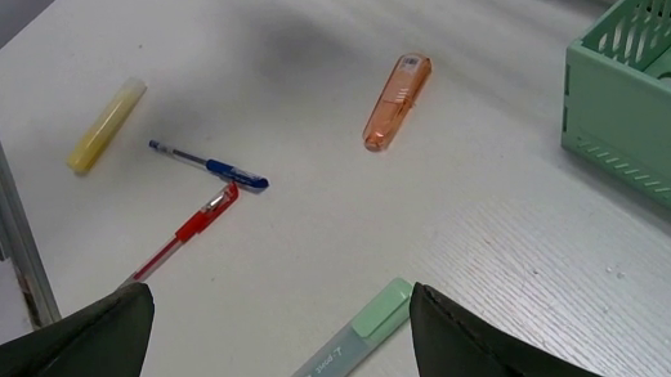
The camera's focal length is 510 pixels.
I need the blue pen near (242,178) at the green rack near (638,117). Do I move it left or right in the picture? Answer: Right.
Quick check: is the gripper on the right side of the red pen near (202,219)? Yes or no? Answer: Yes.
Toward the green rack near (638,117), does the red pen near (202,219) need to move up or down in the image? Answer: Up.
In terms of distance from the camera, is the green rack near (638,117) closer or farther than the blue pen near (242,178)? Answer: Closer.
